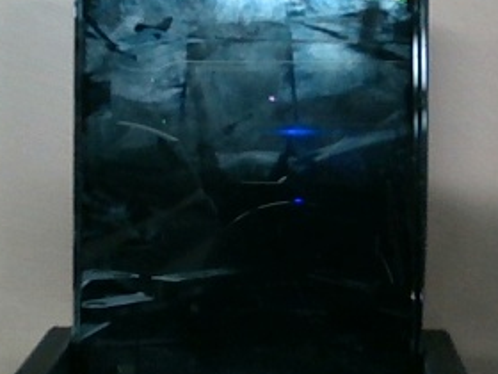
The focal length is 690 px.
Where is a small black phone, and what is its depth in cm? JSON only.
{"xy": [248, 148], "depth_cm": 13.8}
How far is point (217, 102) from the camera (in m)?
0.138
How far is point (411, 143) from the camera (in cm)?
13.6
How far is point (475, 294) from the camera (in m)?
0.183
